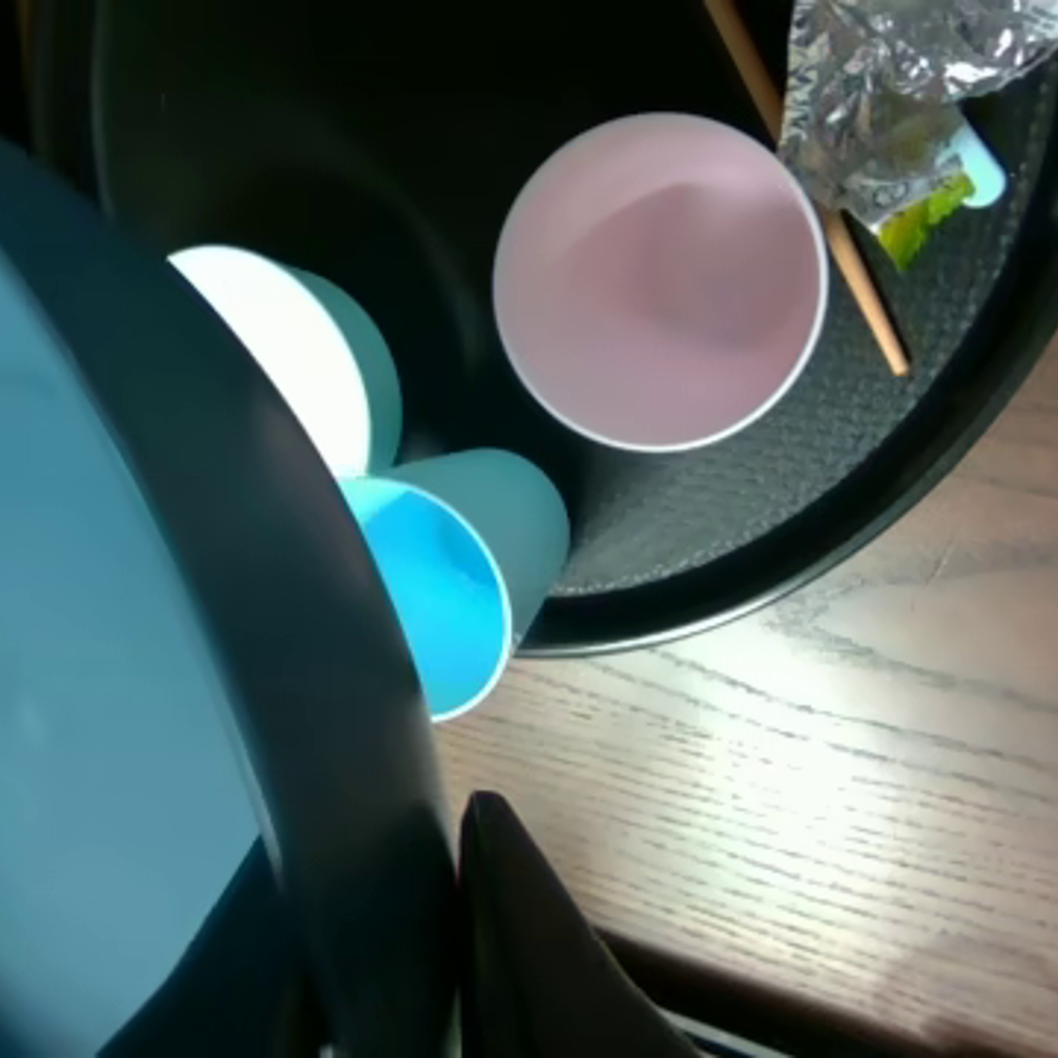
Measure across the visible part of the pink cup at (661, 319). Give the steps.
Physical size ≈ 7.5 cm
Edges: (661, 116), (661, 451)
Size in pixels = 451 − 116 = 335 px
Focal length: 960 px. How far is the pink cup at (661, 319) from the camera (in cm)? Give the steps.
Depth = focal length × physical size / size in pixels = 960 × 7.5 / 335 = 21.5 cm
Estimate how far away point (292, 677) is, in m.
0.073
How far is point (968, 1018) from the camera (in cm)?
32.3
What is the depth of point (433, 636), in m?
0.305
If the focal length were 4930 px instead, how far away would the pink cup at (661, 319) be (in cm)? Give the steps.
Depth = focal length × physical size / size in pixels = 4930 × 7.5 / 335 = 110.4 cm
